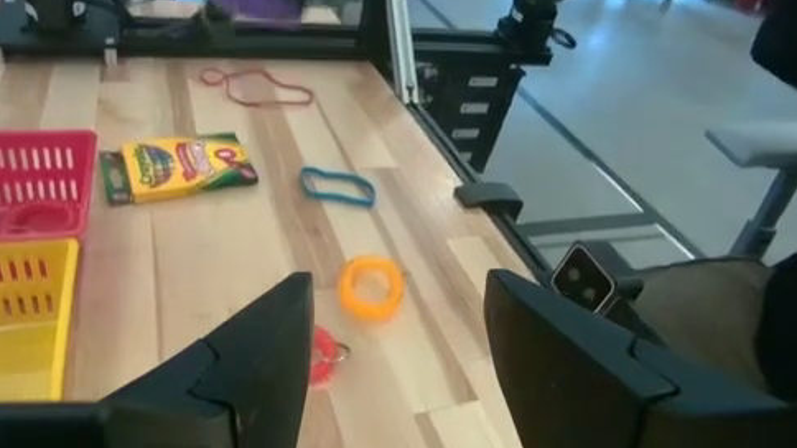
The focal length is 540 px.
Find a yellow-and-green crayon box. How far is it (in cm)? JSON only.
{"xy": [162, 168], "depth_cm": 42.5}
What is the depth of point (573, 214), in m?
1.980
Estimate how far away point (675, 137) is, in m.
2.660
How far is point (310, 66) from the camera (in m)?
0.649
